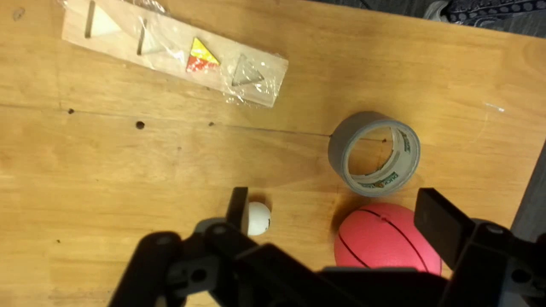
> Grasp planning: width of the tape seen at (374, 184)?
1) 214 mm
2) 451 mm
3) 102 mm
3
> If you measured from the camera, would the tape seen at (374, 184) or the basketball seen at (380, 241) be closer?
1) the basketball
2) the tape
1
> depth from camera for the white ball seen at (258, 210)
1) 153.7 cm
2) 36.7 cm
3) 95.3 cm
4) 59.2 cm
2
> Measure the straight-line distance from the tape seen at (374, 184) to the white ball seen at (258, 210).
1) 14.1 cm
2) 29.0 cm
1
